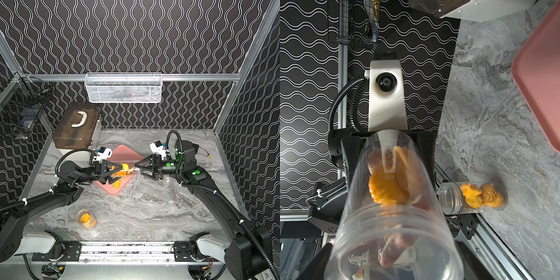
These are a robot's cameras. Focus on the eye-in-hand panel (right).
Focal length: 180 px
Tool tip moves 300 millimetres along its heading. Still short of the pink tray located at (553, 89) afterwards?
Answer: No.
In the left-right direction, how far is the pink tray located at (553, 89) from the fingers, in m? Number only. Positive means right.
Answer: 0.262
